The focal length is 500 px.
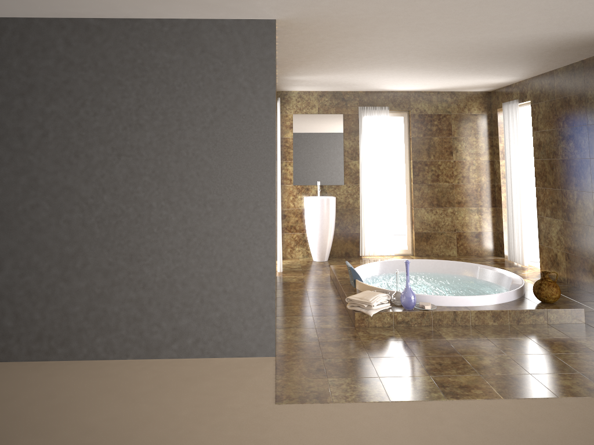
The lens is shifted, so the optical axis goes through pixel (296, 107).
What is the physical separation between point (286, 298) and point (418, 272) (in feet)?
5.87

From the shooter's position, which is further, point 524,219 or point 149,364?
point 524,219

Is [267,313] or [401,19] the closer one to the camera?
[267,313]

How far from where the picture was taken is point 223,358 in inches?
141

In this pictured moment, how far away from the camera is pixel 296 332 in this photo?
4.13 metres

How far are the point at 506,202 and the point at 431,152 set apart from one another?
4.15ft

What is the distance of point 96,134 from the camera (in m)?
3.74

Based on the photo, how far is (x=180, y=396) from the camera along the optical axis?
3.00 meters

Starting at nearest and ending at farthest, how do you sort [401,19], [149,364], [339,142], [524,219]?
[149,364]
[401,19]
[524,219]
[339,142]

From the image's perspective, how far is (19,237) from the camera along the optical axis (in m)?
3.64

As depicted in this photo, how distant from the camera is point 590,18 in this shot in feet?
12.8

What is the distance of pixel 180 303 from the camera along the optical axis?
3625 millimetres

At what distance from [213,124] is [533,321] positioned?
3.22 meters

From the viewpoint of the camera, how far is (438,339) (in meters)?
3.95

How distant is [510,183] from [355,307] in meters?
3.76

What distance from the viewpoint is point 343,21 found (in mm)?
3952

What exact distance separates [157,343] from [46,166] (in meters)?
1.52

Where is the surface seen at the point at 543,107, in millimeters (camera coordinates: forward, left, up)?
(6279, -3084, -2)

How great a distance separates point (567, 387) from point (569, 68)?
12.1 feet

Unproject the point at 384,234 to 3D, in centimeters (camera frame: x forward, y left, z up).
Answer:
(748, -131, -191)

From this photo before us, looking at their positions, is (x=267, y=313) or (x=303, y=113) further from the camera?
(x=303, y=113)

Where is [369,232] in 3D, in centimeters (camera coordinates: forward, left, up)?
(749, -109, -188)

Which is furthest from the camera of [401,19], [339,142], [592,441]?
[339,142]
